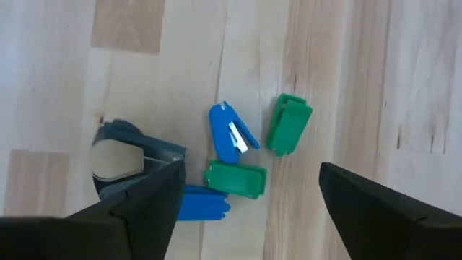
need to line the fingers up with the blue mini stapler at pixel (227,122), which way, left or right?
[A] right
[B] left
[B] left
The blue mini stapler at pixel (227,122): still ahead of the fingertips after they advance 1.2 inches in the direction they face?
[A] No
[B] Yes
[B] Yes
